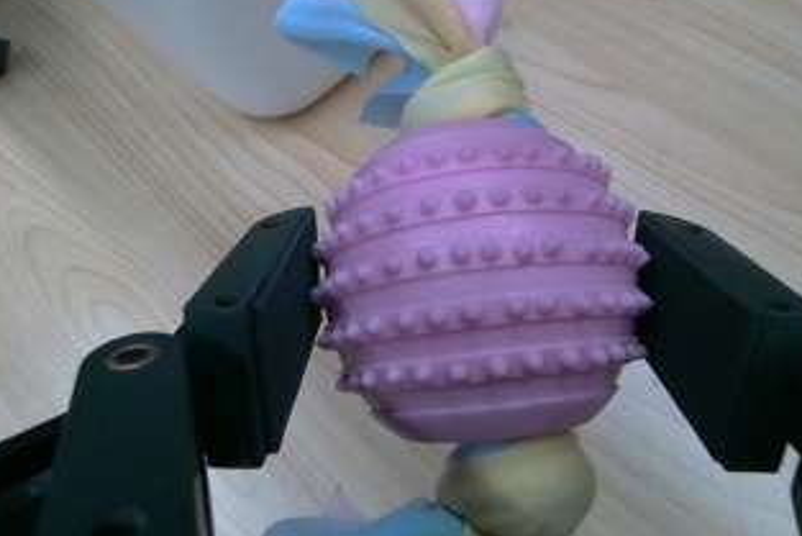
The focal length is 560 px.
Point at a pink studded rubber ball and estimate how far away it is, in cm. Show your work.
Pixel: (480, 298)
Endpoints: (473, 122), (490, 439)
Size in pixels = sqrt((490 - 473)^2 + (439 - 122)^2) = 317 px
True size: about 4.5 cm
Depth = focal length * true size / size in pixels = 560 * 4.5 / 317 = 7.9 cm
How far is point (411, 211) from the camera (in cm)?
7.8
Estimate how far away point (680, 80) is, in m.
0.260
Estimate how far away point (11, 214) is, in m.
0.246
